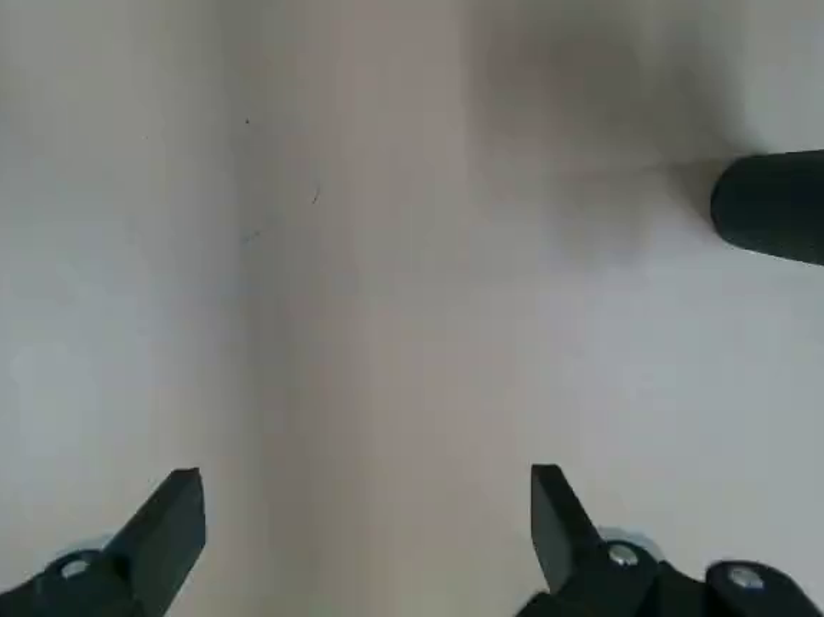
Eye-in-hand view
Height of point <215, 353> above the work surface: 0.0 cm.
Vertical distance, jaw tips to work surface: 41.5 cm.
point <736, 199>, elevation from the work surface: 4.4 cm.
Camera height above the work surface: 55.9 cm.
